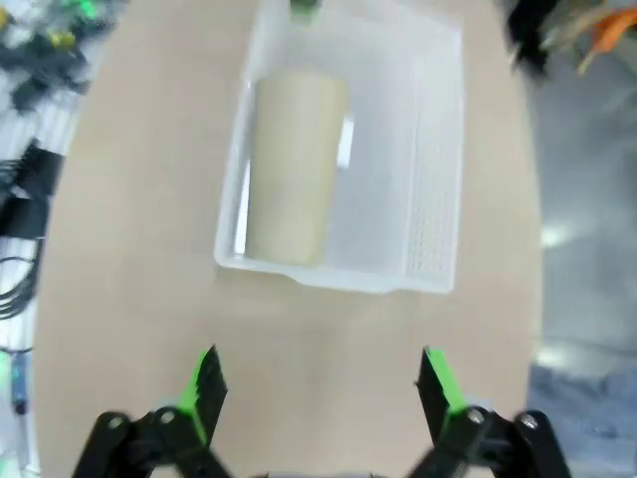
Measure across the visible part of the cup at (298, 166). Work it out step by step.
Actual size ≈ 7.0 cm
Edges: (251, 159), (335, 172)
Size in pixels = √((335 − 251)² + (172 − 159)²) = 85 px
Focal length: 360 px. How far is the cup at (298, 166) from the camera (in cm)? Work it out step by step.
Depth = focal length × actual size ÷ size in pixels = 360 × 7.0 ÷ 85 = 29.6 cm
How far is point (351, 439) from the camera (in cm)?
34.4
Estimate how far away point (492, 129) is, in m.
0.45
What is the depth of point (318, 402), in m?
0.34
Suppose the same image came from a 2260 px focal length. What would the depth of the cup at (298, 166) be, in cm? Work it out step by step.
Depth = focal length × actual size ÷ size in pixels = 2260 × 7.0 ÷ 85 = 186.1 cm
